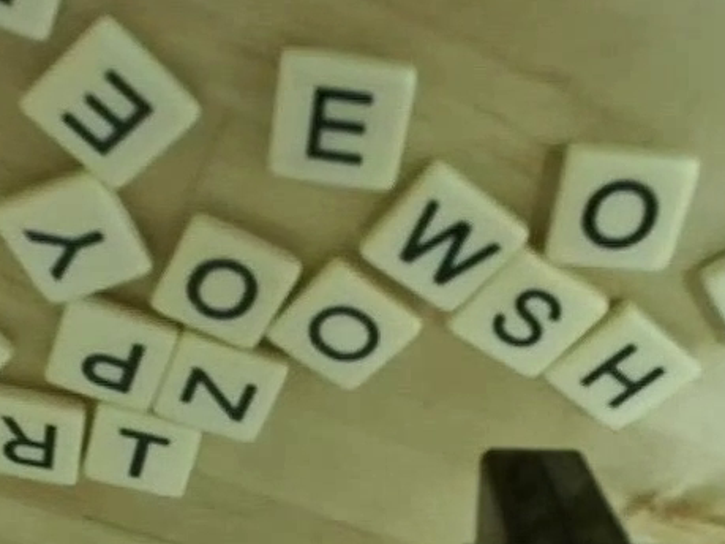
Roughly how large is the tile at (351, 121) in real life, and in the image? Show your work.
Physical span ≈ 1.8 cm
Endpoints: (276, 110), (407, 130)
Span in the image = √((407 − 276)² + (130 − 110)²) = 133 px
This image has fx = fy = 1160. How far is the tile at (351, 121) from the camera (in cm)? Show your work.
Distance from the camera = focal length × physical span / span in the image = 1160 × 1.8 / 133 = 15.7 cm
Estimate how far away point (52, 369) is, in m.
0.193
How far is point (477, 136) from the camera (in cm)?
16.6
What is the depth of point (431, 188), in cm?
16.7
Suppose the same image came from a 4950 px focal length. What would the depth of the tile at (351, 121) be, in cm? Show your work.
Distance from the camera = focal length × physical span / span in the image = 4950 × 1.8 / 133 = 67.0 cm
